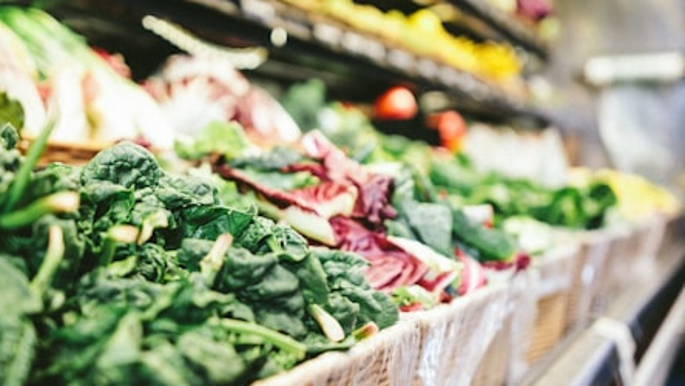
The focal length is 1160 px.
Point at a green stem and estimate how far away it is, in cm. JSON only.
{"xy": [28, 167], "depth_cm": 100.9}
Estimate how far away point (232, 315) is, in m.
1.075
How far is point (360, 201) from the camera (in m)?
1.597
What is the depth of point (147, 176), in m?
1.220
